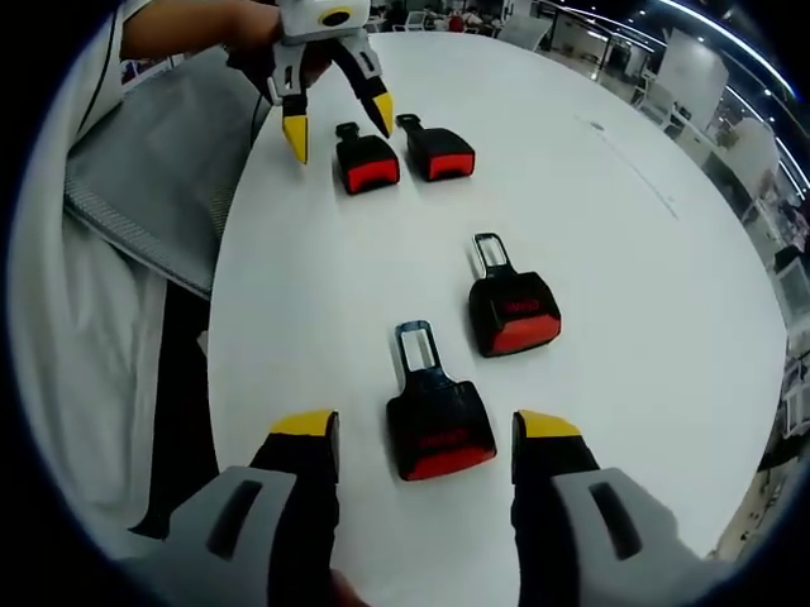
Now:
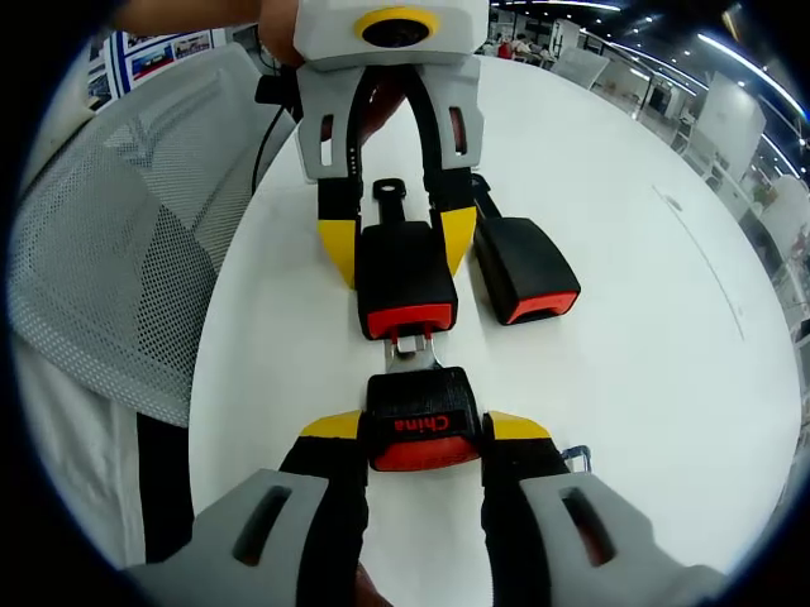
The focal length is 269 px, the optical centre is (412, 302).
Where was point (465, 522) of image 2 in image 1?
[412, 294]
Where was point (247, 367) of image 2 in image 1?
[261, 236]
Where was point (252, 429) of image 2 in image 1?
[265, 267]
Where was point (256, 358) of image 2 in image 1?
[267, 230]
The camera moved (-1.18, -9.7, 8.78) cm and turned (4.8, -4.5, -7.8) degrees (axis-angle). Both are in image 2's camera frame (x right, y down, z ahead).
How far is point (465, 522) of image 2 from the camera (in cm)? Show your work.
Match in image 1: (412, 294)
Lens distortion: too large to triangulate
Depth ≈ 9.7 cm
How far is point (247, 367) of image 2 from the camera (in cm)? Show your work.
Match in image 1: (261, 236)
Lens distortion: too large to triangulate
Depth ≈ 13.6 cm
